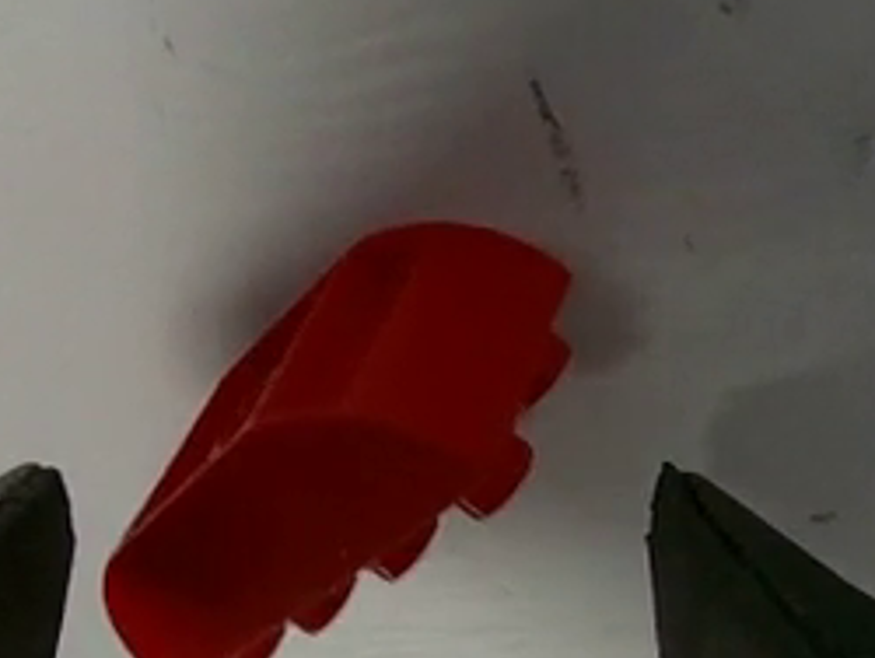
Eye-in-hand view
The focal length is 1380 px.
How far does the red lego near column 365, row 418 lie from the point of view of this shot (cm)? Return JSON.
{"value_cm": 13}
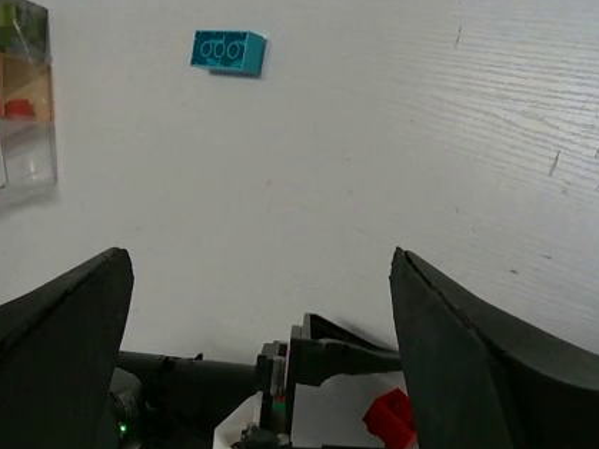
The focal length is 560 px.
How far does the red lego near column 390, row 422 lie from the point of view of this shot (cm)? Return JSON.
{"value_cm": 35}
